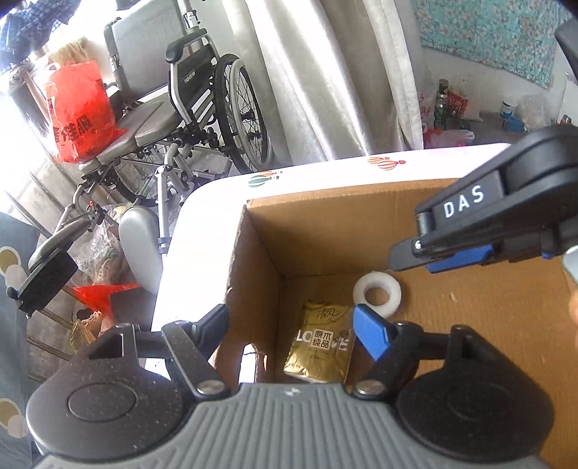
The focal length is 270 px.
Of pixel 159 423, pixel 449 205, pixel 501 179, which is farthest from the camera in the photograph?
pixel 449 205

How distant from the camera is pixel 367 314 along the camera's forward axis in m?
0.120

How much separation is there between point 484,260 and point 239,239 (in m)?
0.173

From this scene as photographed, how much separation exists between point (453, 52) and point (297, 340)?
4.683 feet

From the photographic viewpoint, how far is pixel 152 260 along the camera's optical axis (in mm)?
569

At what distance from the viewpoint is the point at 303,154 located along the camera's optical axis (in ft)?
2.828

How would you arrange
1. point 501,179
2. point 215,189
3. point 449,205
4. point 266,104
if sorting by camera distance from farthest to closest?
point 266,104, point 215,189, point 449,205, point 501,179

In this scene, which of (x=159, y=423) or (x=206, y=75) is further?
(x=206, y=75)

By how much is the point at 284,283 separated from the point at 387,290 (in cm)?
10.8

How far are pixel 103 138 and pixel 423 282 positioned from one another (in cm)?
86.3

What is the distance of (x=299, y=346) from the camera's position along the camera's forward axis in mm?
223

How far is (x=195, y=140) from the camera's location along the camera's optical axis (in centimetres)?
66.8

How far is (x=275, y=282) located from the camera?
271 mm

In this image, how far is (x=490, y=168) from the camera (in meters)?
0.066

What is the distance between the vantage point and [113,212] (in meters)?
0.908

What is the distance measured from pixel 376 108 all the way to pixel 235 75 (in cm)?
52.1

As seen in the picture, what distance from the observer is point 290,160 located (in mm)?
1062

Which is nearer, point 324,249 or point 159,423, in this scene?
point 159,423

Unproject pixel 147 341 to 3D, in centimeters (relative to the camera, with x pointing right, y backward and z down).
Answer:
(-5.3, -8.6, 3.5)

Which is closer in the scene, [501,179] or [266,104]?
[501,179]

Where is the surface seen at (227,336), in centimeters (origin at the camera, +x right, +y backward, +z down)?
(-4.1, -16.6, 5.8)

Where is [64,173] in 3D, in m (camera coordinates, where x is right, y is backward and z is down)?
(-1.096, -0.923, -0.354)

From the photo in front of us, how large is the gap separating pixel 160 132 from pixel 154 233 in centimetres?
27.1
